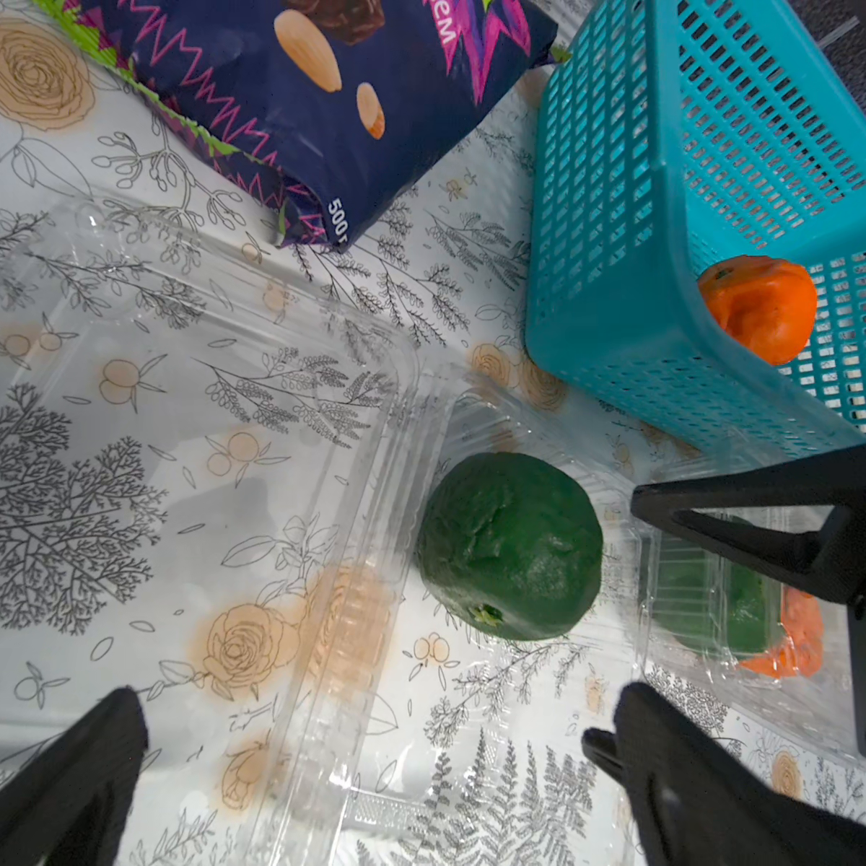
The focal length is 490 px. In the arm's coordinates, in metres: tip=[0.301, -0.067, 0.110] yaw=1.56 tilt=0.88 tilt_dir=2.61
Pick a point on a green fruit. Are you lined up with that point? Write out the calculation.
Green fruit: pixel (508, 533)
Where the gripper would land if lowered vertically: (238, 645)
Offset right in the image ≈ 0.076 m
Offset up in the image ≈ 0.036 m
Image right, in the arm's axes = (cos(yaw), sin(yaw)) = (cos(1.56), sin(1.56)) = (0.011, 1.000)
Image up, in the arm's axes = (-sin(yaw), cos(yaw)) = (-1.000, 0.011)
Move = offset right × image right + offset up × image up = 0.076 × (0.011, 1.000) + 0.036 × (-1.000, 0.011) = (-0.035, 0.076) m
New position = tip + move = (0.301, -0.067) + (-0.035, 0.076) = (0.266, 0.009) m
Distance to move = √((-0.035)² + 0.076²) = 0.084 m
Lined up (within 0.02 m)? 0.084 ≥ 0.02, so no
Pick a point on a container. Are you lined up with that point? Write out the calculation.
Container: pixel (710, 151)
Where the gripper would land if lowered vertically: (238, 645)
Offset right in the image ≈ 0.313 m
Offset up in the image ≈ 0.302 m
Image right, in the arm's axes = (cos(yaw), sin(yaw)) = (cos(1.56), sin(1.56)) = (0.011, 1.000)
Image up, in the arm's axes = (-sin(yaw), cos(yaw)) = (-1.000, 0.011)
Move = offset right × image right + offset up × image up = 0.313 × (0.011, 1.000) + 0.302 × (-1.000, 0.011) = (-0.299, 0.316) m
New position = tip + move = (0.301, -0.067) + (-0.299, 0.316) = (0.002, 0.249) m
Distance to move = √((-0.299)² + 0.316²) = 0.435 m
Lined up (within 0.02 m)? 0.435 ≥ 0.02, so no
